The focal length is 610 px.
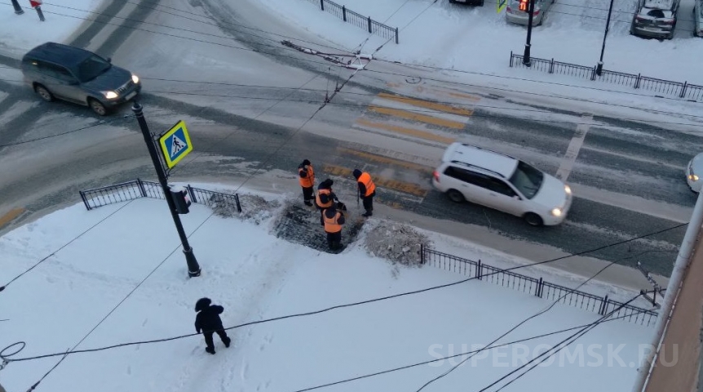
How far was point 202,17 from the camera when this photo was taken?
85.3ft

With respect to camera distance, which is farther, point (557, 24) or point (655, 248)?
point (557, 24)

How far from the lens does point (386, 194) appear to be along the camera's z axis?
16.4 metres

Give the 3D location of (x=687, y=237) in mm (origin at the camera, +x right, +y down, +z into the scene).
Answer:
(3591, 441, 6527)

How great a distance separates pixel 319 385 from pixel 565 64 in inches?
589

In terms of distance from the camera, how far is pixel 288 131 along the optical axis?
19016mm

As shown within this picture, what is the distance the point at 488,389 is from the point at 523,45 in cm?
1559

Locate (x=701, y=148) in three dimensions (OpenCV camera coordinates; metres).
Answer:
(10.01, -1.36, 17.44)

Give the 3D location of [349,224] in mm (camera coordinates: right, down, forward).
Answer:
(-51, 729, 15359)

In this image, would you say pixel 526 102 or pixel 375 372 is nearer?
pixel 375 372

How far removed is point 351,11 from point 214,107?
8304 mm

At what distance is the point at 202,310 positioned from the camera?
11.4m

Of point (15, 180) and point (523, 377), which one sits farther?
point (15, 180)

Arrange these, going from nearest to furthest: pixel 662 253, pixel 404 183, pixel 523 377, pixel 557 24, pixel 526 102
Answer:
pixel 523 377
pixel 662 253
pixel 404 183
pixel 526 102
pixel 557 24

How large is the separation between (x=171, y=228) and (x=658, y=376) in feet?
37.6

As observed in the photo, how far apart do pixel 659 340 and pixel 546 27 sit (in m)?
19.7

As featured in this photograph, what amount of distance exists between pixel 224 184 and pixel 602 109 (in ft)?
39.3

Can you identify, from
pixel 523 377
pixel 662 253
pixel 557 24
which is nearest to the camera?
pixel 523 377

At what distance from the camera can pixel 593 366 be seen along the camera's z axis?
1140 centimetres

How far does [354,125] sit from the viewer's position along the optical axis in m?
19.1

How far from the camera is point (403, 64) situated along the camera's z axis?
2233 centimetres

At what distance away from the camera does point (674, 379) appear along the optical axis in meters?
6.23

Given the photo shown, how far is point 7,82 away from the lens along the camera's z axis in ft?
73.6
